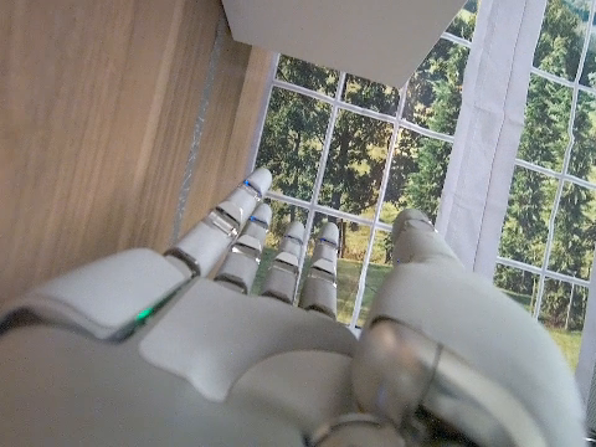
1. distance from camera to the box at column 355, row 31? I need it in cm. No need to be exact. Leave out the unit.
26
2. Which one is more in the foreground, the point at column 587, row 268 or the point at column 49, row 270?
point at column 49, row 270
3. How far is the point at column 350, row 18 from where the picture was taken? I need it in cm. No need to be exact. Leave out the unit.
25
